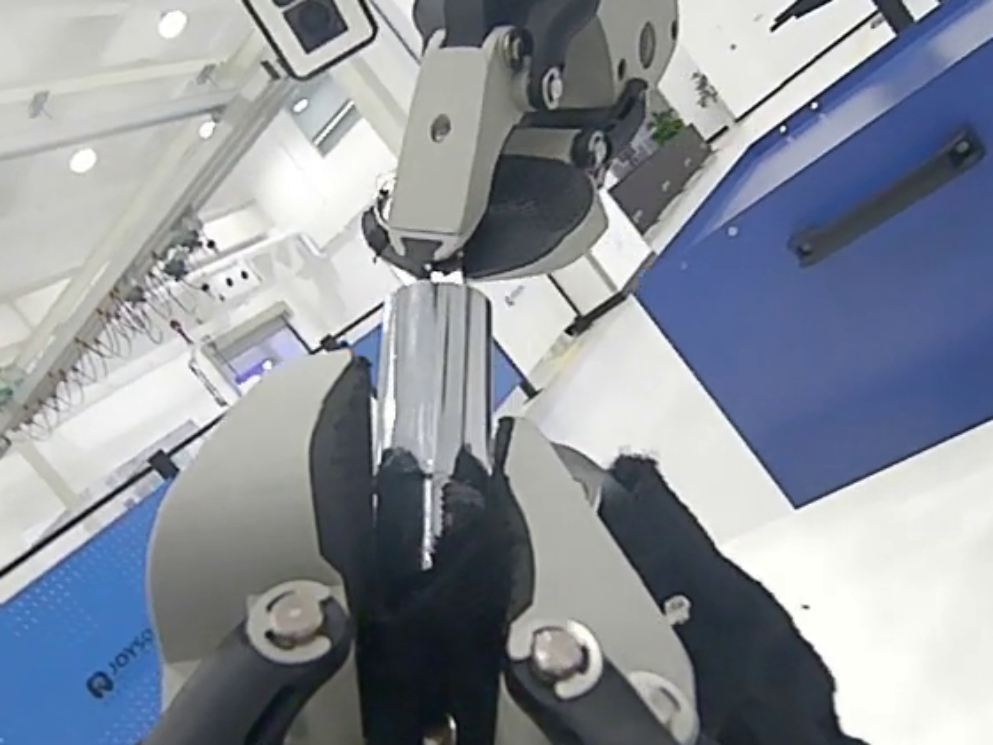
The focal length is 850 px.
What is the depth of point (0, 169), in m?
5.497
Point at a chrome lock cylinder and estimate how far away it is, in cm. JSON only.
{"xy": [433, 376], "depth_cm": 12.6}
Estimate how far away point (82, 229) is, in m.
6.513
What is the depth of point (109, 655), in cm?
317.1
